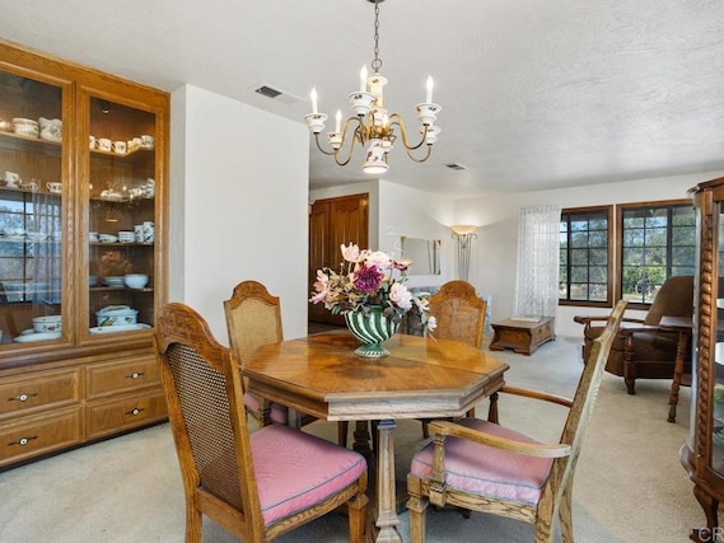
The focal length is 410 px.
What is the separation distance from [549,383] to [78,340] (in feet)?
13.2

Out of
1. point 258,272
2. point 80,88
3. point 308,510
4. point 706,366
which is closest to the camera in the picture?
point 308,510

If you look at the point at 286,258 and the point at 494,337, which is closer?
the point at 286,258

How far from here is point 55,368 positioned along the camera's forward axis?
2.44 m

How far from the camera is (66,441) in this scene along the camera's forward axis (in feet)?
8.13

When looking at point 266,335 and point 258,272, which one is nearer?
point 266,335

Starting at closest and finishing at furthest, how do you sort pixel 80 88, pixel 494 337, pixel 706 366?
pixel 706 366 < pixel 80 88 < pixel 494 337

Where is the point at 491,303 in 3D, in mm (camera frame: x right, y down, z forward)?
(2341, 574, 7386)

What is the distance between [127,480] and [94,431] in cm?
62

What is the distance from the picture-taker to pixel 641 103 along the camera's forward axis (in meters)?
3.15

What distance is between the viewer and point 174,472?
2.26m

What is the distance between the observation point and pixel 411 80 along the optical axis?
2771 millimetres

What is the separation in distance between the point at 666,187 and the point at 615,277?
1459 mm

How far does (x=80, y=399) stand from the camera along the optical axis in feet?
8.30

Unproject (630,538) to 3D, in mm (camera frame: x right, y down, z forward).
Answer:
(1155, 1150, 1767)

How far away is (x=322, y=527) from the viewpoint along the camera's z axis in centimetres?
181

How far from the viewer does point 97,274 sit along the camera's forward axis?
2.74 metres

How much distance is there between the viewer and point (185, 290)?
286 centimetres

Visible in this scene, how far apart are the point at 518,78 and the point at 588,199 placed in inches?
181

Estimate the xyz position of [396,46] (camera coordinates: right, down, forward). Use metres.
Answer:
(0.20, -1.29, 2.34)

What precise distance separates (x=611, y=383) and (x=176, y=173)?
4.48 meters

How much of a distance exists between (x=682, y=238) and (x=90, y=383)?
727cm

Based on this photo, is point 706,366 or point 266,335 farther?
point 266,335
